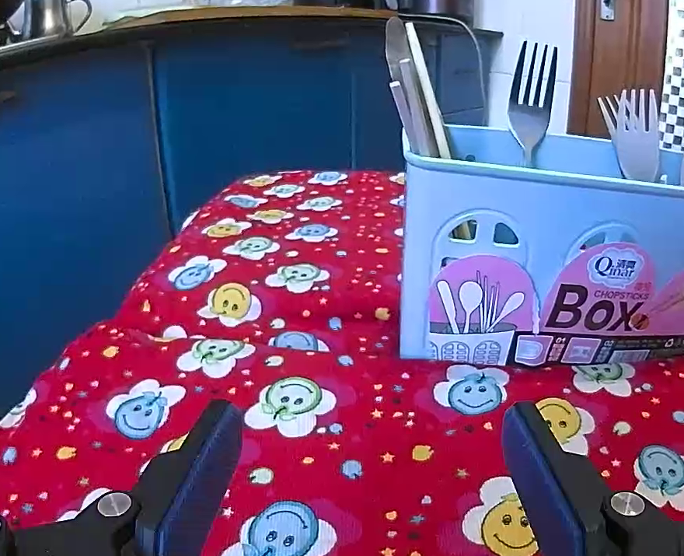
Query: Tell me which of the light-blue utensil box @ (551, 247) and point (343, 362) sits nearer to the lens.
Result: the light-blue utensil box @ (551, 247)
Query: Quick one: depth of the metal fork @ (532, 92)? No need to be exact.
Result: 221 millimeters
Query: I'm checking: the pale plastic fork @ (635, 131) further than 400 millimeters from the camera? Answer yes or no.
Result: no
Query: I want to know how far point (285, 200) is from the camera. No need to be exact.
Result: 473 millimeters
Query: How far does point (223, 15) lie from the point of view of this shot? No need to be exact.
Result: 648 millimeters
